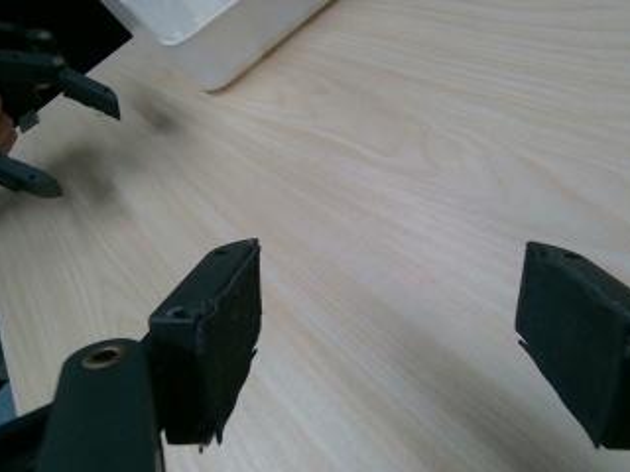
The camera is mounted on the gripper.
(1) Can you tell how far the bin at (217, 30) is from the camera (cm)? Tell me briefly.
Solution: Roughly 31.8 centimeters.
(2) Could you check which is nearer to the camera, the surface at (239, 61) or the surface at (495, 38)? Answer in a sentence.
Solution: The surface at (495, 38) is nearer.
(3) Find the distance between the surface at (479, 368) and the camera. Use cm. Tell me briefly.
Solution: About 14.8 centimeters.
